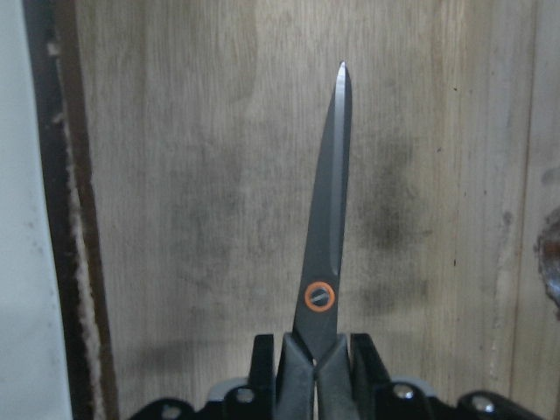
How much distance lies between the spot at pixel (485,322) and the spot at pixel (16,110), point to point?
(a) 8.2 cm
(b) 19.5 cm
(c) 12.6 cm

b

How far from the camera would you say the spot at pixel (285,281) is?
(a) 20.5 cm
(b) 11.4 cm

a

Quick one: depth of the spot at pixel (418,398)?
(a) 3.4 cm
(b) 5.1 cm
(c) 7.4 cm
(d) 10.9 cm

d

Check the photo: how much farther is the spot at pixel (485,322) than the spot at pixel (16,110)?
(a) 4.7 cm
(b) 8.4 cm

b

Depth estimate for the spot at pixel (374,269), please.
(a) 11.2 cm
(b) 20.8 cm

b

Tell me if the spot at pixel (433,255) is farther away than the spot at pixel (342,123).
(a) No
(b) Yes

b

